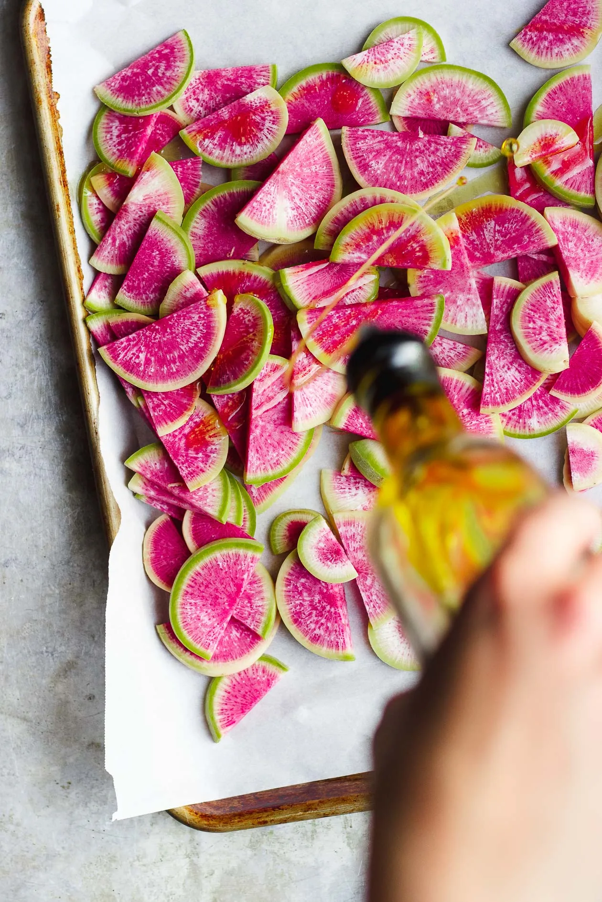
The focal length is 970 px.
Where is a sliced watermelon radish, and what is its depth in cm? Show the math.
Position in the image: (357, 316)
Edges: (304, 337), (443, 309)
Size in pixels = √((443 − 304)² + (337 − 309)²) = 142 px
Physical size ≈ 7.2 cm
Depth = focal length × physical size / size in pixels = 970 × 7.2 / 142 = 49.2 cm
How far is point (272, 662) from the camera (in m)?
0.505
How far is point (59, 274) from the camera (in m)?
0.491
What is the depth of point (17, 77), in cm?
48.3
